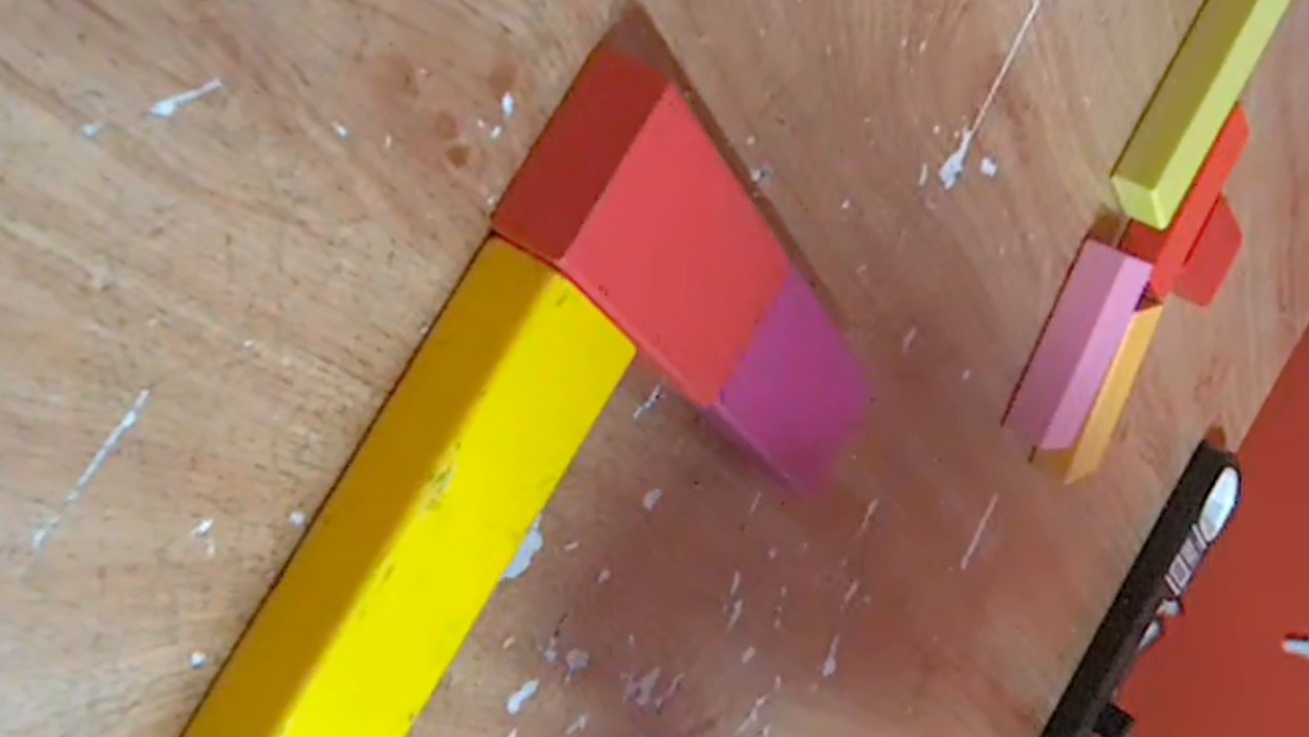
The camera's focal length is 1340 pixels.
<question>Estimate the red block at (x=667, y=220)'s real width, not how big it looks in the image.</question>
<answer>1.2 inches.</answer>
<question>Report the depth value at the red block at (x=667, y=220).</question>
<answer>8.0 inches.</answer>
